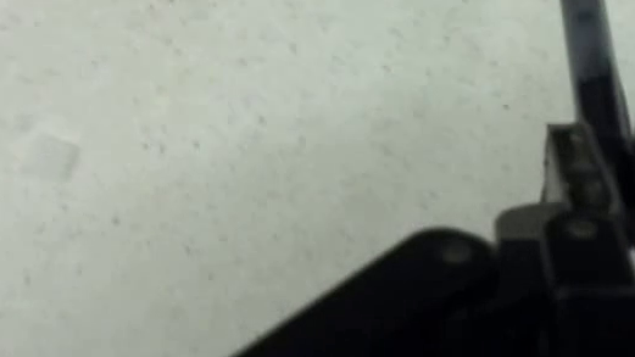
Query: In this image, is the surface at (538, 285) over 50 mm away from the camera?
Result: yes
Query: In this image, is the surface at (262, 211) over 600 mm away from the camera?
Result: no
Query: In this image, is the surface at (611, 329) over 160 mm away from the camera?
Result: no
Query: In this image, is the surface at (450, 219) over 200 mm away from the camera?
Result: yes
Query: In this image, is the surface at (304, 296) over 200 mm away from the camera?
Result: yes
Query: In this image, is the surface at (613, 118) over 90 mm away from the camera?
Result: yes
